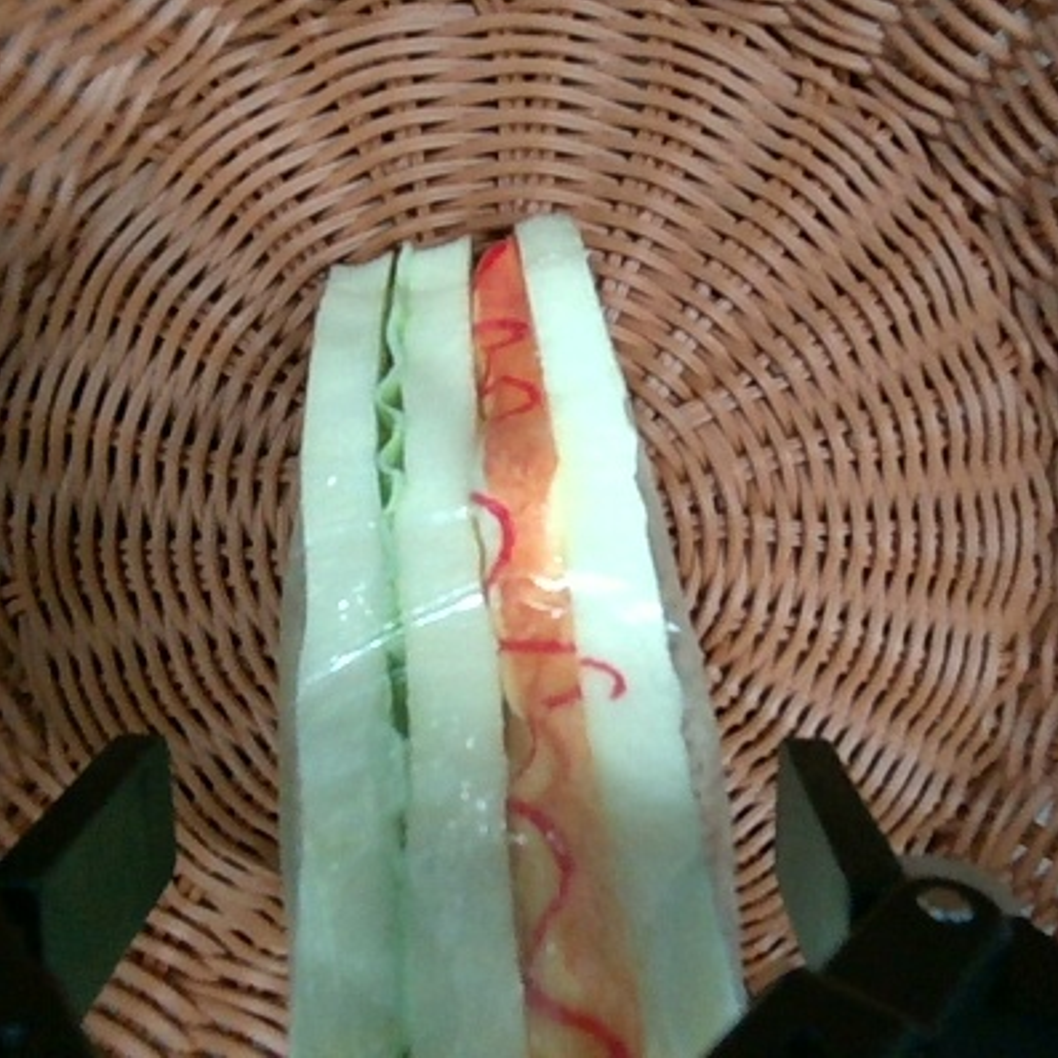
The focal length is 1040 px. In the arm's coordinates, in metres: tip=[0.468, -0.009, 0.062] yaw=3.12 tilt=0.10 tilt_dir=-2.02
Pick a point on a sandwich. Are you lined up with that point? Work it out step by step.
Sandwich: at (502, 688)
Spot straight below the gripper: (482, 763)
Error right in the picture ≈ 0.005 m
Error up in the picture ≈ 0.022 m
Picture right, in the arm's axes = (cos(yaw), sin(yaw)) = (cos(3.12), sin(3.12)) = (-1.000, 0.022)
Picture up, in the arm's axes = (-sin(yaw), cos(yaw)) = (-0.022, -1.000)
Move = error right × picture right + error up × picture up = 0.005 × (-1.000, 0.022) + 0.022 × (-0.022, -1.000) = (-0.005, -0.022) m
Target = tip + move = (0.468, -0.009) + (-0.005, -0.022) = (0.463, -0.031) m
Length of the move = √((-0.005)² + (-0.022)²) = 0.023 m
Lined up (within 0.02 m)? 0.023 ≥ 0.02, so no
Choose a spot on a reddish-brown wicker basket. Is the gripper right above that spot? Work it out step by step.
Reddish-brown wicker basket: at (979, 313)
Spot straight below the gripper: (482, 763)
Error right in the picture ≈ 0.099 m
Error up in the picture ≈ 0.072 m
Picture right, in the arm's axes = (cos(yaw), sin(yaw)) = (cos(3.12), sin(3.12)) = (-1.000, 0.022)
Picture up, in the arm's axes = (-sin(yaw), cos(yaw)) = (-0.022, -1.000)
Move = error right × picture right + error up × picture up = 0.099 × (-1.000, 0.022) + 0.072 × (-0.022, -1.000) = (-0.101, -0.070) m
Target = tip + move = (0.468, -0.009) + (-0.101, -0.070) = (0.367, -0.079) m
Length of the move = √((-0.101)² + (-0.070)²) = 0.123 m
Lined up (within 0.02 m)? 0.123 ≥ 0.02, so no
